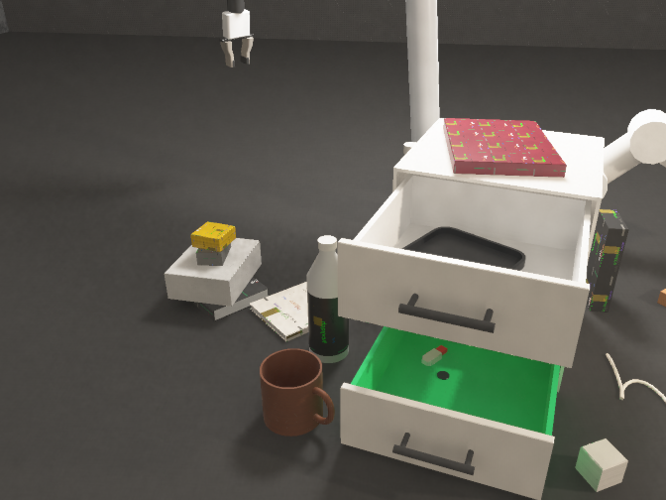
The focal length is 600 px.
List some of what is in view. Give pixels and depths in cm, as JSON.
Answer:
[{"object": "cube", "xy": [601, 464], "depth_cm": 76.4}, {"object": "bottle", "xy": [324, 306], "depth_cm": 97.2}, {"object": "mug", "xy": [294, 402], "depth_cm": 85.3}, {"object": "box", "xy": [214, 278], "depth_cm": 112.2}]

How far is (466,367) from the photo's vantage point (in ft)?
3.271

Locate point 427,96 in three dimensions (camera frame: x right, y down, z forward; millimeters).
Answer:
(205, -333, 1286)

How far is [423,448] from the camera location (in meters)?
0.801

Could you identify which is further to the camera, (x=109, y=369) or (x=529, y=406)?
(x=109, y=369)

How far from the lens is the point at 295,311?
114.5cm

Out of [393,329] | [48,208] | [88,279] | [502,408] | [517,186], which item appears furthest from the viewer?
[48,208]

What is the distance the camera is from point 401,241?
3.007 ft

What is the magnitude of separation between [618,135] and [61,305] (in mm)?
1920

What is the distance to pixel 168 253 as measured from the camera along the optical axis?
1.378 meters

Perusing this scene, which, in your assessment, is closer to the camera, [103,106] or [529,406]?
[529,406]

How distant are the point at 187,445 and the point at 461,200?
0.544 metres

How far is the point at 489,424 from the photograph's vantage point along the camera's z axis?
743mm

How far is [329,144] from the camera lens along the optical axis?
2.051 meters

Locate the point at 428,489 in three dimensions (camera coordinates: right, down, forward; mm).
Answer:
(128, 320, 792)

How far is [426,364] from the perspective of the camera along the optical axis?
99.8 cm

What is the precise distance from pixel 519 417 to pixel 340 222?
0.747 m

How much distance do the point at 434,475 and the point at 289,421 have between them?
0.218 m
